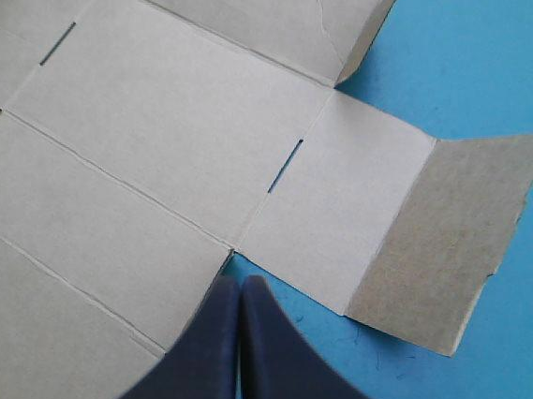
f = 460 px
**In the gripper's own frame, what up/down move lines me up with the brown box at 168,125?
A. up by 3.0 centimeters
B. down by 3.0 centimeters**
B

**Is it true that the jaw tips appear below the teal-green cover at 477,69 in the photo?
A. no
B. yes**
B

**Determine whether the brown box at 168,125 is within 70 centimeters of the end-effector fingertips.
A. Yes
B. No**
A

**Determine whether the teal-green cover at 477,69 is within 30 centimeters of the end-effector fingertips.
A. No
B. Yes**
A

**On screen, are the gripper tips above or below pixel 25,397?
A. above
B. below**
A

